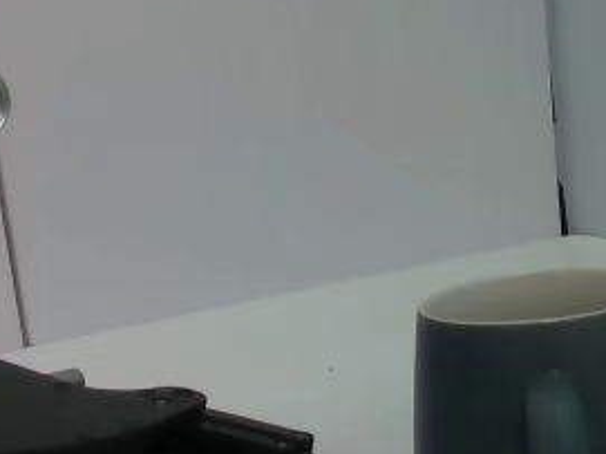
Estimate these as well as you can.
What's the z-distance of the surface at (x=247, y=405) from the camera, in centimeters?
70.0 centimeters
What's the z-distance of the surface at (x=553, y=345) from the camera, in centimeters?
42.4 centimeters
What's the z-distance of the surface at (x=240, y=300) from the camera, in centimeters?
97.7 centimeters
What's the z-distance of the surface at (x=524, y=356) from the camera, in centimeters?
42.6 centimeters
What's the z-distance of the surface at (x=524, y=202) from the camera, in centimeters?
106.0 centimeters
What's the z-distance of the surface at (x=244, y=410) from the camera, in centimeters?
69.1 centimeters
